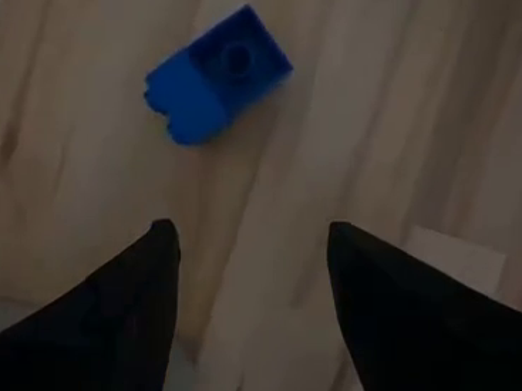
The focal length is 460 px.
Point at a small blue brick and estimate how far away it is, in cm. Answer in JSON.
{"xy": [218, 74], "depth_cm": 18.1}
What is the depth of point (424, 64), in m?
0.199
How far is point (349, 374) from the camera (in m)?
0.201
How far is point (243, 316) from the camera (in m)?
0.205
